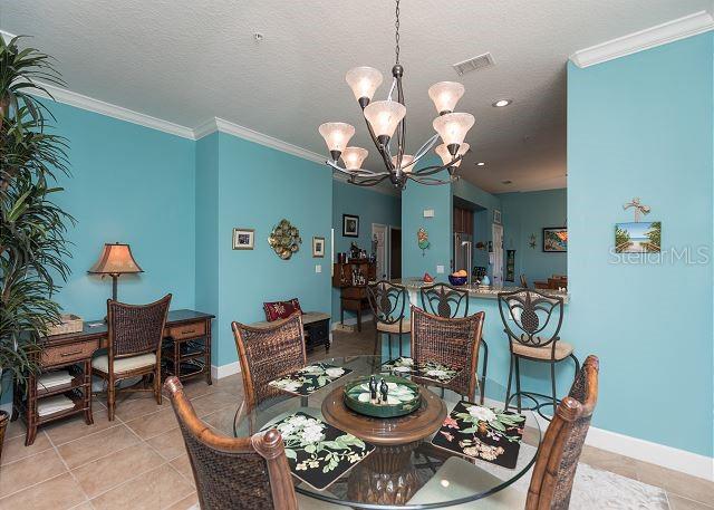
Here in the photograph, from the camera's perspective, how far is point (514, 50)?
2.44 m

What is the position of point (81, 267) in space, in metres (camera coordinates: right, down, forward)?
(-2.66, 0.12, 3.23)

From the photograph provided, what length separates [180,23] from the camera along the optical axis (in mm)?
2178

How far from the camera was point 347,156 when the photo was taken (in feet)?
7.64

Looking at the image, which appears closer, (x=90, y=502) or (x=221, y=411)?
(x=90, y=502)

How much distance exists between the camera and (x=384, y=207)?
7414mm

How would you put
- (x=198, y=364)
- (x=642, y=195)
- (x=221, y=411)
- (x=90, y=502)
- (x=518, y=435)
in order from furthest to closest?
1. (x=198, y=364)
2. (x=221, y=411)
3. (x=642, y=195)
4. (x=90, y=502)
5. (x=518, y=435)

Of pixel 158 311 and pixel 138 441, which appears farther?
pixel 158 311

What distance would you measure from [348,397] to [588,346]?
205 centimetres

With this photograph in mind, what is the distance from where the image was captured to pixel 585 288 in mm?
2496

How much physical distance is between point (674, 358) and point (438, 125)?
2169 mm

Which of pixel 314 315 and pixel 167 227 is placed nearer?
pixel 167 227

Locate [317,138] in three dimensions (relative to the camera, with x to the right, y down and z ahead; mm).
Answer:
(-506, -1481, 4262)

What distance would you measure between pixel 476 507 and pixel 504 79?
3015mm

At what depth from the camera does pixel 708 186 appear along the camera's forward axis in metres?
2.07

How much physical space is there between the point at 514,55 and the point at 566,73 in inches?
22.6

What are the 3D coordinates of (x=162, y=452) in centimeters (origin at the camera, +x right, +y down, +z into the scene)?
(-136, 138, 234)

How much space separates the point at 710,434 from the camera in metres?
2.09

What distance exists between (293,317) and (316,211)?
9.94ft

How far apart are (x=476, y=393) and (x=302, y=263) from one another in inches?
127

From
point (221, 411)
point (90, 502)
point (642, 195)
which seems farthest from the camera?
point (221, 411)

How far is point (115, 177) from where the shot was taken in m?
3.47

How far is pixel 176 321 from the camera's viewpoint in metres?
3.34
